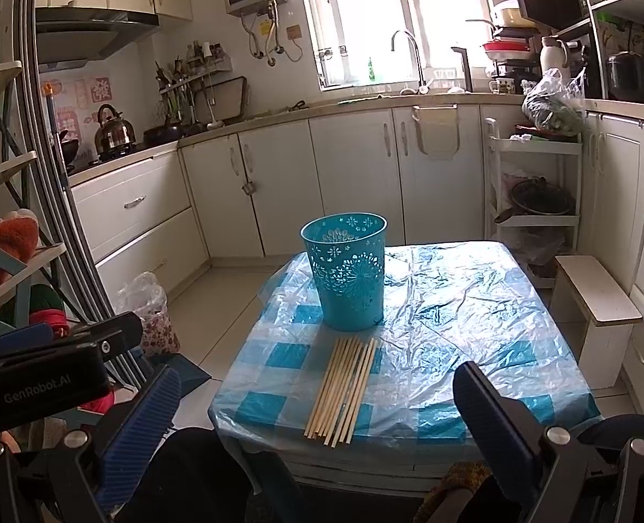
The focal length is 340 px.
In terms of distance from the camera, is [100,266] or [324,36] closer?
[100,266]

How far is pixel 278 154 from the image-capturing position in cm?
153.8

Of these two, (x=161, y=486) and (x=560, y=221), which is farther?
(x=560, y=221)

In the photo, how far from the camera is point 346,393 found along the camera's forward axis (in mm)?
400

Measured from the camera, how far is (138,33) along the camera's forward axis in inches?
54.98

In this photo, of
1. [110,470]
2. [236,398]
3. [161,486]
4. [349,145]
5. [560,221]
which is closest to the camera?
[110,470]

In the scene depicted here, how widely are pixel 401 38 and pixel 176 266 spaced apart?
73.27 inches

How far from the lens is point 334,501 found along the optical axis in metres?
0.62

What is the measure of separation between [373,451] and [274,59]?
2144 mm

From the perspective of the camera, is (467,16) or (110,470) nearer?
(110,470)

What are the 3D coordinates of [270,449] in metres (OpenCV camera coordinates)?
(-0.061, 0.223, 0.351)

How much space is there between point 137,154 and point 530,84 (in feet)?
6.13

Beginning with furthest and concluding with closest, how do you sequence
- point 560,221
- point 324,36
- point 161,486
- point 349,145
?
point 324,36, point 349,145, point 560,221, point 161,486

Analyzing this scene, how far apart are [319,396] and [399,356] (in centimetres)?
12.9

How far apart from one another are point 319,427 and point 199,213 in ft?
5.54

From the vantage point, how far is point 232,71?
190.9cm

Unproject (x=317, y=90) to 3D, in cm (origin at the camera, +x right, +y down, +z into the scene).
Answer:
(-2.3, -105.7, 187.5)

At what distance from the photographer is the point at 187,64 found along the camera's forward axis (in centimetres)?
185.5

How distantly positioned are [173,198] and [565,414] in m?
1.82

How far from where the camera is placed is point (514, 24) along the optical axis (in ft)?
3.82

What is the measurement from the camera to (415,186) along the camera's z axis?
4.704 ft

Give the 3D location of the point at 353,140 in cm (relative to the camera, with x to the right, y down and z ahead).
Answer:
(14.1, -53.7, 141.5)

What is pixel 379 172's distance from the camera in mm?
1450
